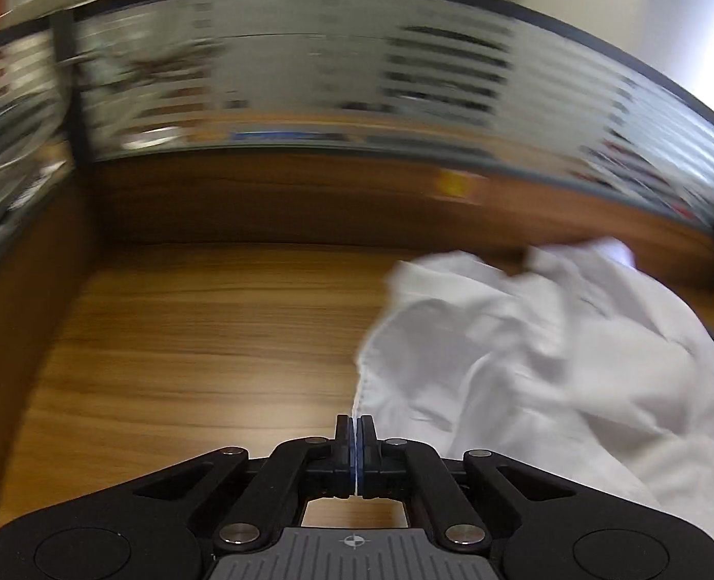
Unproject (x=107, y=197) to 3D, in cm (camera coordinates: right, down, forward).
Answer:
(-31.5, -12.3, 39.8)

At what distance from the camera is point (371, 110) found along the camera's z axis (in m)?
0.389

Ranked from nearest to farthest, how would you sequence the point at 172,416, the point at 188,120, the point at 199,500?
the point at 199,500 < the point at 172,416 < the point at 188,120

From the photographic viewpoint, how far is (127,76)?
0.317m

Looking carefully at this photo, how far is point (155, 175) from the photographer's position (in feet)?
1.302

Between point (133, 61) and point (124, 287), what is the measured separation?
26.2 cm

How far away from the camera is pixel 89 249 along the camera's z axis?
0.391 meters

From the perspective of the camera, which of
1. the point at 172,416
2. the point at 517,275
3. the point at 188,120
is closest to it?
the point at 172,416

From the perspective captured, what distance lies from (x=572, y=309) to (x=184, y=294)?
0.419 meters

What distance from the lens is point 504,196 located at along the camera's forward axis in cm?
45.8

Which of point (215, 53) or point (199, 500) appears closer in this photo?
point (199, 500)

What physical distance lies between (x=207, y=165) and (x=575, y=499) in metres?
0.447

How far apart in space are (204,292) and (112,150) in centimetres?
21.8

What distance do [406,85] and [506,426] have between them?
35.8cm

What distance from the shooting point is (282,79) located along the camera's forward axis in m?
0.357

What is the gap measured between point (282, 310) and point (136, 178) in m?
0.248

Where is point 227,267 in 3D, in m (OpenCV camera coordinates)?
(-0.151, -0.028, 0.430)

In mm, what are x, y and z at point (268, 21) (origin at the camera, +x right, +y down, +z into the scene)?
(-90, -276, 311)

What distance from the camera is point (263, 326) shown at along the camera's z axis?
1.215 ft

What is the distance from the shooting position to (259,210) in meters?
0.447

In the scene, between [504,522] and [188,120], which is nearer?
[504,522]

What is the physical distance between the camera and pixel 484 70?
14.10 inches

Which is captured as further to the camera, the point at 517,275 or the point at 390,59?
the point at 517,275
